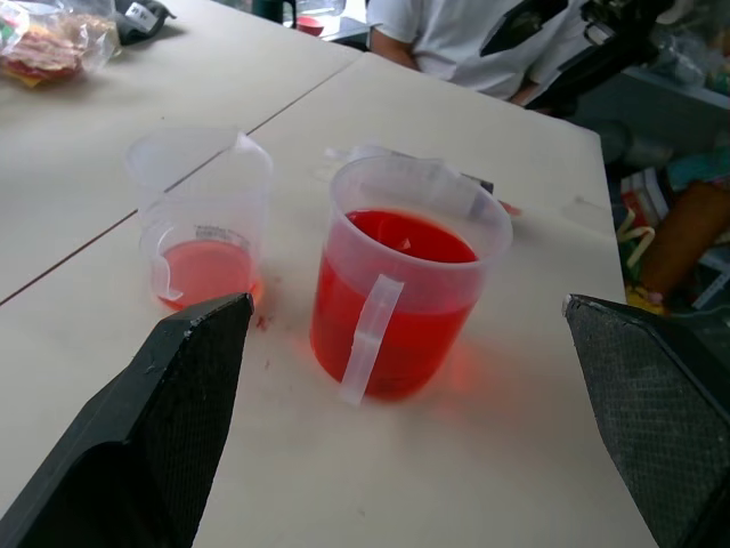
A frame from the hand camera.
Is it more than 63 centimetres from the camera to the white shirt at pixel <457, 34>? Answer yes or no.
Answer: Yes
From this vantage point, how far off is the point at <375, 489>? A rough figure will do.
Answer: About 22 centimetres
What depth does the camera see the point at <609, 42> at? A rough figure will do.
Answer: About 30 centimetres
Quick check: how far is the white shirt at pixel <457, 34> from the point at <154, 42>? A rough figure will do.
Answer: About 62 centimetres
